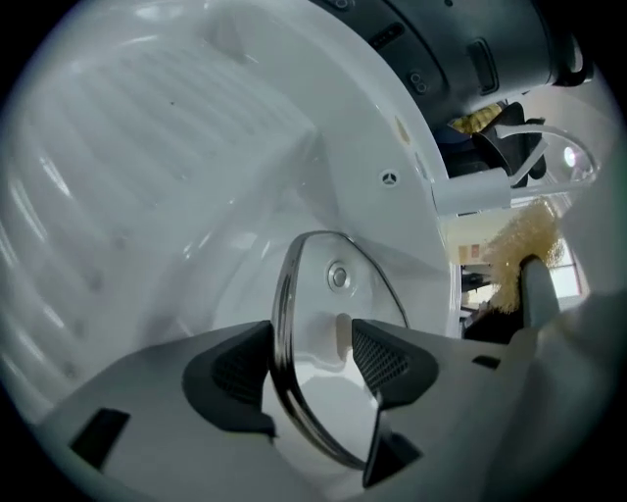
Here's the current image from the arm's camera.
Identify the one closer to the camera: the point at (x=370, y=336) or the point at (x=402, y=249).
Going with the point at (x=370, y=336).
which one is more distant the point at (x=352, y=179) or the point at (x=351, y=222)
The more distant is the point at (x=351, y=222).
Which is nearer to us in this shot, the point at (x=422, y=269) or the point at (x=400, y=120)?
Should be the point at (x=400, y=120).
